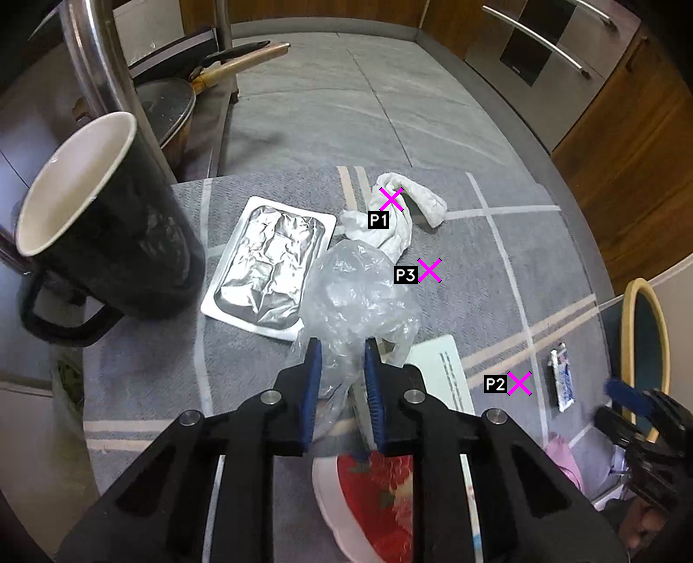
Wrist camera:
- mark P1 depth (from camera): 19 cm
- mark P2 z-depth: 17 cm
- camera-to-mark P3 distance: 19 cm
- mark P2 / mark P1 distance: 18 cm
